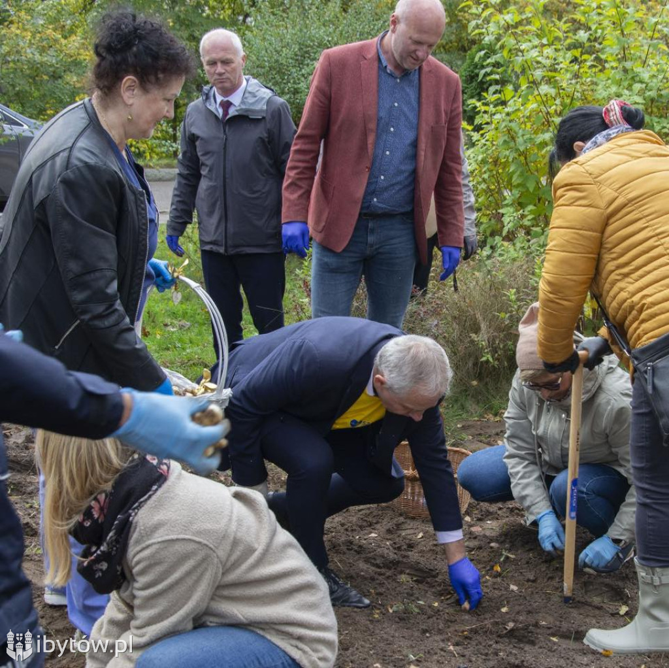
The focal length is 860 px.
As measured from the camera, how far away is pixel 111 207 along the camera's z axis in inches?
94.3

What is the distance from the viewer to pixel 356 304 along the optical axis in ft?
16.7

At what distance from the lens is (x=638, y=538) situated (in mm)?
2752

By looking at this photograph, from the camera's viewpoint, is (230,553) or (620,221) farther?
(620,221)

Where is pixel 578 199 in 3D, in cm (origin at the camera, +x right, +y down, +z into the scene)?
(74, -41, 261)

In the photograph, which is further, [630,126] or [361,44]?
[361,44]

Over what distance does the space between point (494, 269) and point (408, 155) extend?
4.70 feet

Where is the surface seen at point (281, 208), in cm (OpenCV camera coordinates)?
(-27, -63, 437)

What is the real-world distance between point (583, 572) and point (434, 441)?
0.84 metres

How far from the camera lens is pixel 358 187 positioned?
3.86 m

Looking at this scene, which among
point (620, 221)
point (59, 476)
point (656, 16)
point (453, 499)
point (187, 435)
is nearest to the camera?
point (187, 435)

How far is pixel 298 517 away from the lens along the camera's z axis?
3008 mm

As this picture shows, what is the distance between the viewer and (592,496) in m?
3.27

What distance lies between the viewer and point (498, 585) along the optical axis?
3.27 meters

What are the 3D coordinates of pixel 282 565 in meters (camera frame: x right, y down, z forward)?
(-0.13, 0.60, 2.24)

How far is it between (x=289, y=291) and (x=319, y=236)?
266 cm

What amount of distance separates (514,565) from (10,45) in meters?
5.52

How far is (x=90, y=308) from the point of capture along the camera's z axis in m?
2.38

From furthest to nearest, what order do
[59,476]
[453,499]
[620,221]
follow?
[453,499]
[620,221]
[59,476]

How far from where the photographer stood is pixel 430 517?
3455 millimetres

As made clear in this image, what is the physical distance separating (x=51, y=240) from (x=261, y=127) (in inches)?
93.1

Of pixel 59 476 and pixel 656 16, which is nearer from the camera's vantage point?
pixel 59 476

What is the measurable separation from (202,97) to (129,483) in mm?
3076
